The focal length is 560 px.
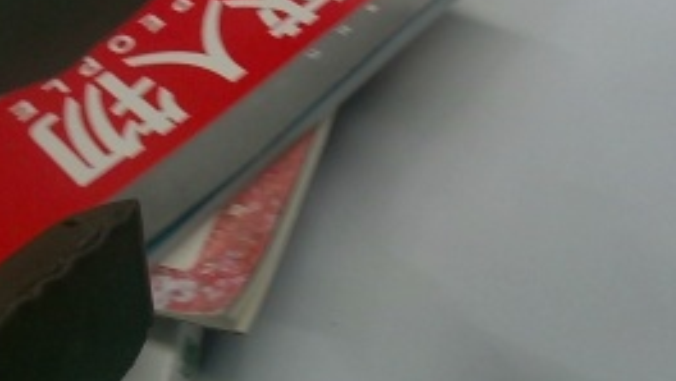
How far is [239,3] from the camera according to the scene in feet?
0.503

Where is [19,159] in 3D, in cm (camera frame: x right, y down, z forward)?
(-7.3, -0.7, 13.1)

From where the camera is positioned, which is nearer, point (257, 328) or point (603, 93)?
point (257, 328)

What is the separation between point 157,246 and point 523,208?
0.313 feet

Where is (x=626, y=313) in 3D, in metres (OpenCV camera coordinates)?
(0.072, 0.031, 0.134)

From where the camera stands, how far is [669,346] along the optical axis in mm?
129

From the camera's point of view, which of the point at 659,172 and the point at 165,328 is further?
the point at 659,172

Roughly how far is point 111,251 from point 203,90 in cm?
6.9

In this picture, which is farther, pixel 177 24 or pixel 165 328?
pixel 177 24

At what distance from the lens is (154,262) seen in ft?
0.383

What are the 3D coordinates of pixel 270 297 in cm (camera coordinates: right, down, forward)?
(-1.7, 2.8, 14.6)

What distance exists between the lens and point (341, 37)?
14.3 cm

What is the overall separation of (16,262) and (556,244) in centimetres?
12.3

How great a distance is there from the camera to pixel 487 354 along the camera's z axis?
0.132m

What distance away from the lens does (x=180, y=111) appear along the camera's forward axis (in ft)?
0.441

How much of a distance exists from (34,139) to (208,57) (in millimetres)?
45

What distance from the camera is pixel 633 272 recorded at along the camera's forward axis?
0.139m

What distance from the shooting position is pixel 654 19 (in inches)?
7.21

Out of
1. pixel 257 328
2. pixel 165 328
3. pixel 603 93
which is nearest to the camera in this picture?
pixel 165 328

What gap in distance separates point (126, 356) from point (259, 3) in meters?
0.104

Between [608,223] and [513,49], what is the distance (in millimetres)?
68

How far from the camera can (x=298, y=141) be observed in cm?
13.3

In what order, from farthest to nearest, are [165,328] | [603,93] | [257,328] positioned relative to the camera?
1. [603,93]
2. [257,328]
3. [165,328]
